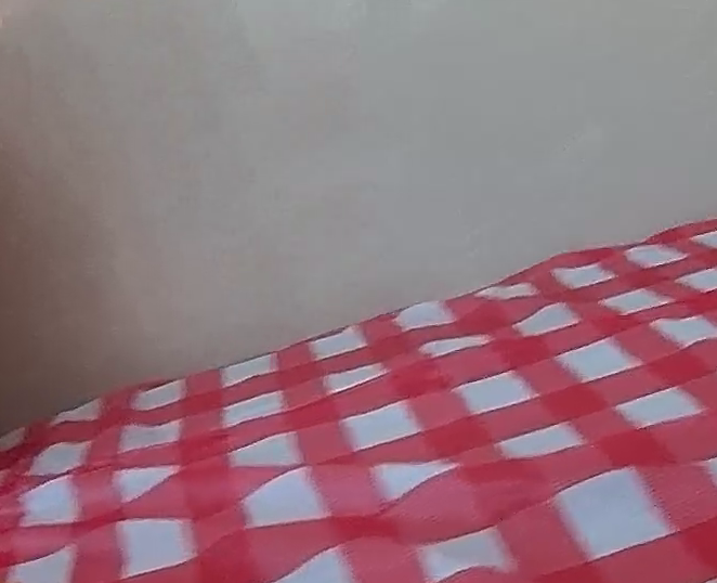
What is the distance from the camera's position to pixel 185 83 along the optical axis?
0.483 meters

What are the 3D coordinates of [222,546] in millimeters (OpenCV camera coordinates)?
(-51, 96, 292)

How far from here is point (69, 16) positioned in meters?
0.460

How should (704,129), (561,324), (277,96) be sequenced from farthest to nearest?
1. (704,129)
2. (277,96)
3. (561,324)

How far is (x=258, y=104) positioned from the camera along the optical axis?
1.621 ft

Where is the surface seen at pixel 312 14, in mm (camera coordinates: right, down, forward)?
(-25, -176, 488)

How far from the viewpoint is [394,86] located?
507 millimetres

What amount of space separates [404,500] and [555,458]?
0.060 metres

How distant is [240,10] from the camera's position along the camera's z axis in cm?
47.9

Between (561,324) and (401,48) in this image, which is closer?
(561,324)

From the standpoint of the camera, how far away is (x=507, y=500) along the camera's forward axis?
0.905ft

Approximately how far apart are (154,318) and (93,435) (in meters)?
0.103

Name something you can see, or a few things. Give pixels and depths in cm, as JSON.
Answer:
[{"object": "checked tablecloth", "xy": [616, 476], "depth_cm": 27.5}]

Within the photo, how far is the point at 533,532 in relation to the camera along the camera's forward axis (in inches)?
10.14

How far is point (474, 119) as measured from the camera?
0.521 m

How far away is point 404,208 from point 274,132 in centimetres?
9.6

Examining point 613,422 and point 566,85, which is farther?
point 566,85
